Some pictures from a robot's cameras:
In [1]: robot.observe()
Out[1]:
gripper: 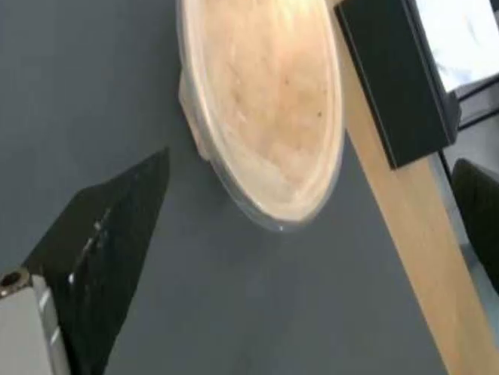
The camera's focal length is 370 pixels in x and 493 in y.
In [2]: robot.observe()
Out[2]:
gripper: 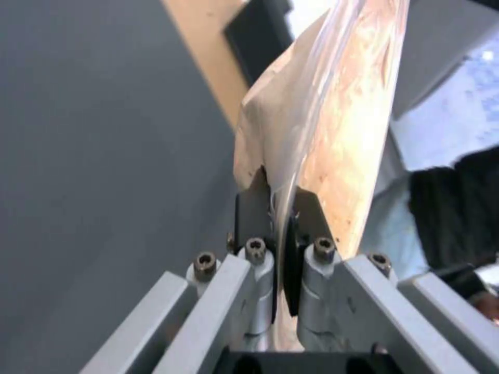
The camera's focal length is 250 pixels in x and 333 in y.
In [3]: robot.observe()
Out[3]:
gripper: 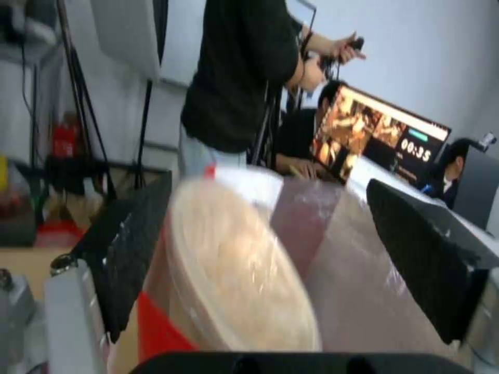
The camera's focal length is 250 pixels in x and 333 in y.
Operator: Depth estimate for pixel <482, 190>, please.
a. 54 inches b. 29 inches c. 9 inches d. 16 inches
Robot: a. 54 inches
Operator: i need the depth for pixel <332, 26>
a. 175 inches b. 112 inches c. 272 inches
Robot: b. 112 inches
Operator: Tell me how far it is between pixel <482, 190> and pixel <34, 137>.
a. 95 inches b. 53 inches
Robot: a. 95 inches
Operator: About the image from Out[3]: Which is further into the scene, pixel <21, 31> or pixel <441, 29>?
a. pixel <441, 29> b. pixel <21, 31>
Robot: a. pixel <441, 29>
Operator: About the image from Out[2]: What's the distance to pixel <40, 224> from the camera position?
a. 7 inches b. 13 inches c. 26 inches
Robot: a. 7 inches
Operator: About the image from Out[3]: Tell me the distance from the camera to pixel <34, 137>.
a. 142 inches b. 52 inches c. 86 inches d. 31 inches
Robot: b. 52 inches
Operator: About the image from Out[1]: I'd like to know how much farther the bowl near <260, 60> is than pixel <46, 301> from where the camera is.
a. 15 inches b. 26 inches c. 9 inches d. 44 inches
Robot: c. 9 inches
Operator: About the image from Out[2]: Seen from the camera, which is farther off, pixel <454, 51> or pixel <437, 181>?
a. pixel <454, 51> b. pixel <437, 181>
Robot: a. pixel <454, 51>
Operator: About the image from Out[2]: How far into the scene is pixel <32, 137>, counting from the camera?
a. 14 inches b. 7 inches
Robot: b. 7 inches
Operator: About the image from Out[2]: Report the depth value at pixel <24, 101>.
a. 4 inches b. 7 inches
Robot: b. 7 inches
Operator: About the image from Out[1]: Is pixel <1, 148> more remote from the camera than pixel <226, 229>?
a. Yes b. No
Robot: b. No
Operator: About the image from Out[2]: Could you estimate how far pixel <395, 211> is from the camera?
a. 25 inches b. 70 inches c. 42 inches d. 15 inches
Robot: c. 42 inches
